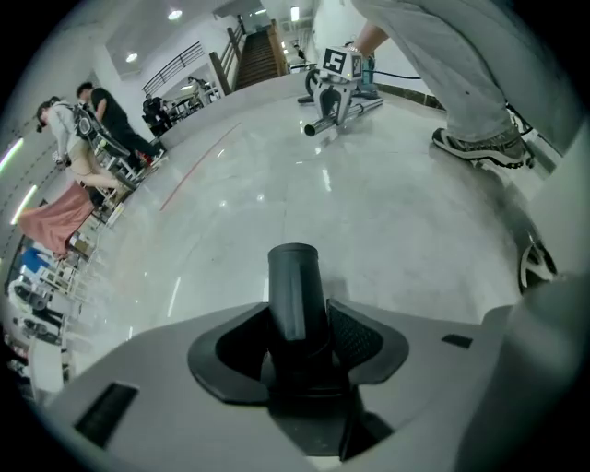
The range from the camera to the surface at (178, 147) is 52 inches.
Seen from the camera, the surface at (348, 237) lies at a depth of 7 inches.
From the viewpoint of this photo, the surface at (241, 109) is 57 inches away.
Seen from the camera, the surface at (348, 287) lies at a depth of 5 inches.
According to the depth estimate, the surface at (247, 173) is 12 inches from the camera.
